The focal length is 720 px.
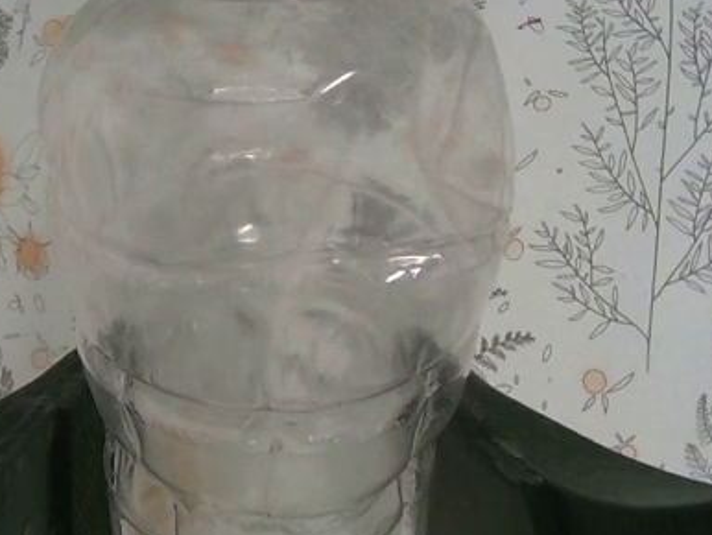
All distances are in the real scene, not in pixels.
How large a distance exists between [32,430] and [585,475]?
65 millimetres

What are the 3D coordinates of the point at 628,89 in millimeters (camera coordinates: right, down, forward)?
(99, -66, 279)

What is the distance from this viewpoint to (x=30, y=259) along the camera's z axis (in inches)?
12.65

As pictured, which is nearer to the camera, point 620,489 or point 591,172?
point 620,489

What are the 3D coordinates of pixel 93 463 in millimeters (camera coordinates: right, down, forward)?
(-41, 31, 109)

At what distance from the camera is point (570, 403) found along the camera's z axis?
11.13 inches

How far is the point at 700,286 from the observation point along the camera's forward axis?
10.84 inches

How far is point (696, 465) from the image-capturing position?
0.276 metres

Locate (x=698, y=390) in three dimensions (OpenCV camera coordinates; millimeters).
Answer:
(121, 44, 276)

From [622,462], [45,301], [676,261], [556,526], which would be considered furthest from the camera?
[45,301]

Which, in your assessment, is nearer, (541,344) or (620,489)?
(620,489)

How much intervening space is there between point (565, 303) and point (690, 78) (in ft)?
0.303

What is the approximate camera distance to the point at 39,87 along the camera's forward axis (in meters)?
0.320

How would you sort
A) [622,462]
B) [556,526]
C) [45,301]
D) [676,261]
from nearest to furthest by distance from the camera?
1. [556,526]
2. [622,462]
3. [676,261]
4. [45,301]

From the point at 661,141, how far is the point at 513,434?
0.217 metres

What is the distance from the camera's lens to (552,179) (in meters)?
0.283

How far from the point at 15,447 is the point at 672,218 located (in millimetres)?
251

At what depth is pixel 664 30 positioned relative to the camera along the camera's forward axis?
0.908 feet

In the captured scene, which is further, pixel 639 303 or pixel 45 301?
pixel 45 301

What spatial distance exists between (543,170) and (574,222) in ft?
0.074

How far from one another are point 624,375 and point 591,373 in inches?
0.45

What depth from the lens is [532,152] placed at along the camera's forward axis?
0.933ft

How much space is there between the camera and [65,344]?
0.318 metres
